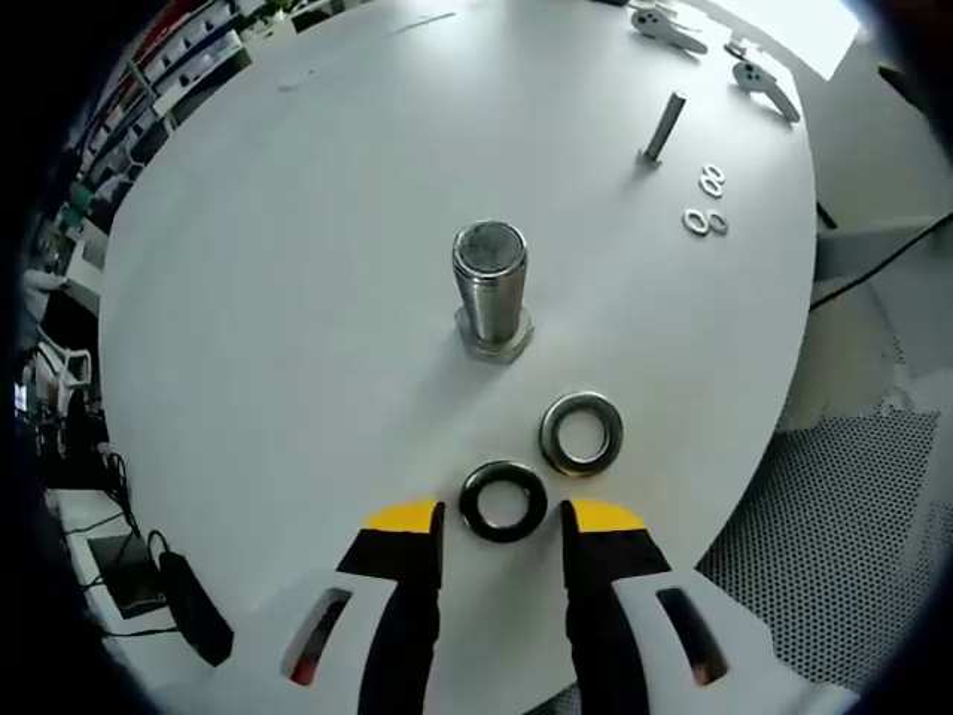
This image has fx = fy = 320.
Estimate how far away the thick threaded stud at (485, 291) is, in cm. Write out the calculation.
True size ≈ 1.7 cm
Edges: (459, 293), (523, 289)
Size in pixels = sqrt((523 - 459)^2 + (293 - 289)^2) = 64 px
Distance from the camera = focal length * true size / size in pixels = 320 * 1.7 / 64 = 8.5 cm
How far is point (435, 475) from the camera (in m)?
0.123
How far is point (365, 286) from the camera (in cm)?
14.1
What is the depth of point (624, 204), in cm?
15.1
